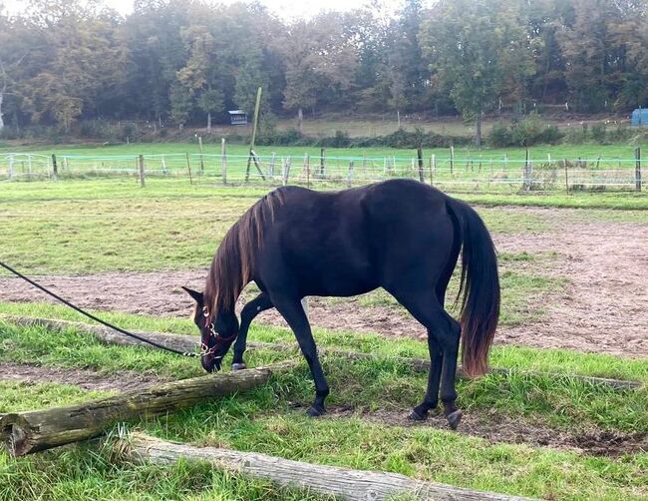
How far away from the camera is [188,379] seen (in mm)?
4480

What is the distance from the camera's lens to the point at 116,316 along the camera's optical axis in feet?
23.2

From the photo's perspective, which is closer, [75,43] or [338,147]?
[338,147]

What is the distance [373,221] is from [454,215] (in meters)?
0.55

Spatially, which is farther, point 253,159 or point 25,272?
point 253,159

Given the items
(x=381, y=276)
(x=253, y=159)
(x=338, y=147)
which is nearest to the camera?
(x=381, y=276)

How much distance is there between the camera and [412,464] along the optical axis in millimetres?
3600

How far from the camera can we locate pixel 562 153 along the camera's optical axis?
40.0 m

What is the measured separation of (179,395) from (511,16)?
56.8 meters

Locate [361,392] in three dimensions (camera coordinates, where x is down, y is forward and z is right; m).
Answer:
(1.09, 4.91, 0.29)

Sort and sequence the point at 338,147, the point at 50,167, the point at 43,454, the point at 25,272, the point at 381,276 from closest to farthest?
the point at 43,454
the point at 381,276
the point at 25,272
the point at 50,167
the point at 338,147

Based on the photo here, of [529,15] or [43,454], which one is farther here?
[529,15]

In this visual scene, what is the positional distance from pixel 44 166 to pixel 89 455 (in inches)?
1432

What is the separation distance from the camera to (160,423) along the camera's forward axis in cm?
412

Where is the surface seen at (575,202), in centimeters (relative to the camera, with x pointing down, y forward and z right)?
(-128, 1689, 666)

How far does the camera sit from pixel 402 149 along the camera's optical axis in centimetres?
5038

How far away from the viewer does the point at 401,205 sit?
432 cm

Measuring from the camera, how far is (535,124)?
1829 inches

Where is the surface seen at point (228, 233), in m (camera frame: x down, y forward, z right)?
(-0.13, 4.87, -0.73)

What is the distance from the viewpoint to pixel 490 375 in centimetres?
484

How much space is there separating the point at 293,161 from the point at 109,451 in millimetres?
36905

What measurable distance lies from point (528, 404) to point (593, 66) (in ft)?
195

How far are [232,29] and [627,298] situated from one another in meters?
67.3
